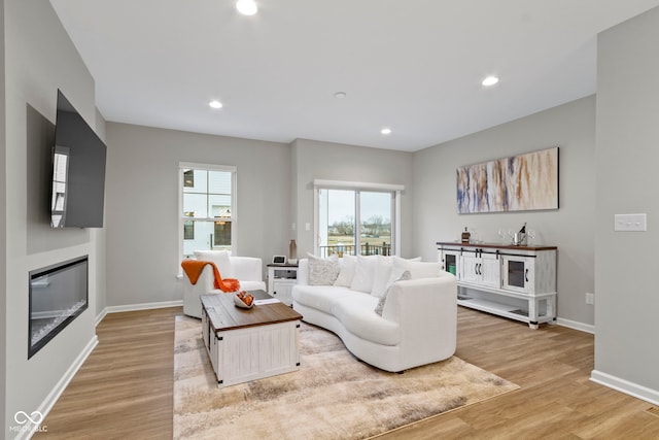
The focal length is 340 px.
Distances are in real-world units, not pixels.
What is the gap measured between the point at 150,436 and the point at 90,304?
6.06 ft

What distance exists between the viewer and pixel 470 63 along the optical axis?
3053 millimetres

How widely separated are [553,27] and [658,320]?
87.0 inches

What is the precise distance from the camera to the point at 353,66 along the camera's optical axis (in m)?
3.11

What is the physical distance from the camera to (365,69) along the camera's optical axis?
3.17 metres

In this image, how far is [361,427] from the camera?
2.03m

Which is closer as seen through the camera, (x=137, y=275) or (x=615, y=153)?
(x=615, y=153)

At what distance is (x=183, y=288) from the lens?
4.65 m

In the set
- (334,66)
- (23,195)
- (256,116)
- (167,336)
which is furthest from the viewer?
(256,116)

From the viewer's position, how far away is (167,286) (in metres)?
5.04

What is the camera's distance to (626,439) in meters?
1.94

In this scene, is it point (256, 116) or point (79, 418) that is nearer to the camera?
point (79, 418)

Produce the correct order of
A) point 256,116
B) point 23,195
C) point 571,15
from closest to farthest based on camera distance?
1. point 23,195
2. point 571,15
3. point 256,116

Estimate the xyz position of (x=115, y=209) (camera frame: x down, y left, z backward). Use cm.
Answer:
(-15, 301, -477)

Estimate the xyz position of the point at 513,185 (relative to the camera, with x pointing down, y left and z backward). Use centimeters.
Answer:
(-47, -254, -468)

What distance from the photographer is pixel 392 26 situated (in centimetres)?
249

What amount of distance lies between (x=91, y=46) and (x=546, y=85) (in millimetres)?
4285

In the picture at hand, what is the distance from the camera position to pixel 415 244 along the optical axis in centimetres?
652

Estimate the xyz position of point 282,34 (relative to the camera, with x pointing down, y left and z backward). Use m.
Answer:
(-1.42, 0.36, -2.59)

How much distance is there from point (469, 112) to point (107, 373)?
477 centimetres

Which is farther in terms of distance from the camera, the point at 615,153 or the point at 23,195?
the point at 615,153

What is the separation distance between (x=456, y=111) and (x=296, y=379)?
3664 millimetres

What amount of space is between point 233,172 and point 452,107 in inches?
134
